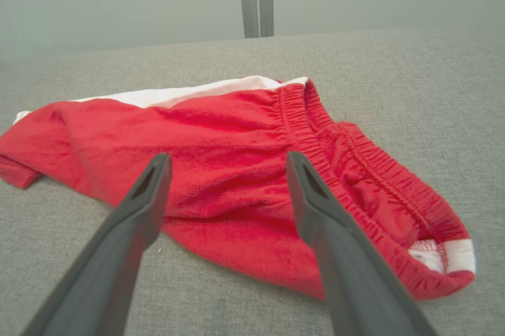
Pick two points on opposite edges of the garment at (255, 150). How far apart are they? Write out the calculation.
Actual size ≈ 13.8 cm
Edge pixels: (213, 261), (282, 83)
Size in pixels = √((282 − 213)² + (261 − 83)²) = 191 px
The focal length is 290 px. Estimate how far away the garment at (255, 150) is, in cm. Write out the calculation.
Distance = focal length × actual size ÷ size in pixels = 290 × 13.8 ÷ 191 = 21.0 cm
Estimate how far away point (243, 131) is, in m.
0.201
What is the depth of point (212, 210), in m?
0.178
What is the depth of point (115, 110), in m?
0.242
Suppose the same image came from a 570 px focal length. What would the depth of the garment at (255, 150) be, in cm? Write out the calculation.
Distance = focal length × actual size ÷ size in pixels = 570 × 13.8 ÷ 191 = 41.2 cm
